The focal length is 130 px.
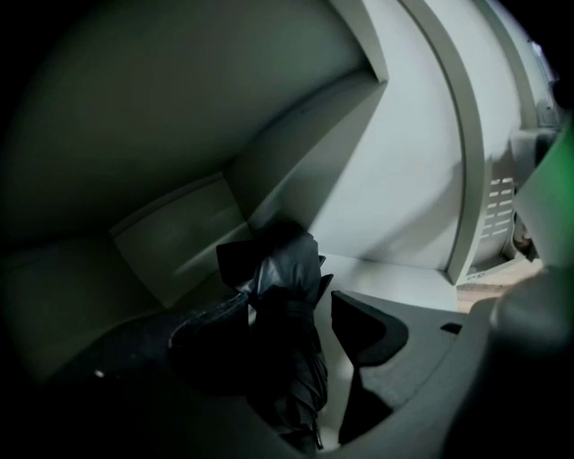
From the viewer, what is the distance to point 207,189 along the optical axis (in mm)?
293

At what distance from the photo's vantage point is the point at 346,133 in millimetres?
109

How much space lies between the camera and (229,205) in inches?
13.06

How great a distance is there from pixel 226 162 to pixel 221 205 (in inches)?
4.33

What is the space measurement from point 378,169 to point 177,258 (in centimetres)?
38.3

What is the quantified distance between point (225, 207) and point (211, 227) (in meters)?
0.06

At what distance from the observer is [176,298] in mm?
241

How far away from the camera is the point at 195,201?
276 mm

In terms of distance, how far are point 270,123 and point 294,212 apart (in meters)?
0.14

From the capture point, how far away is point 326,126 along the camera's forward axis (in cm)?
11.7

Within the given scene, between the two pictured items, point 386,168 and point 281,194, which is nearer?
point 386,168

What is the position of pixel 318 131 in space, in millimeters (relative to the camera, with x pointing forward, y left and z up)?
(125, -33, 105)

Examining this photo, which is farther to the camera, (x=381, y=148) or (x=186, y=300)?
(x=186, y=300)

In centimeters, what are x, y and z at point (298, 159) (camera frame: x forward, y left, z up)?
(16.1, -1.3, 8.9)

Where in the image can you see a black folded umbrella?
(285,270)

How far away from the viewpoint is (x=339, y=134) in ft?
0.37

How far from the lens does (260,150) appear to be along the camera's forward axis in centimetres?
19.3
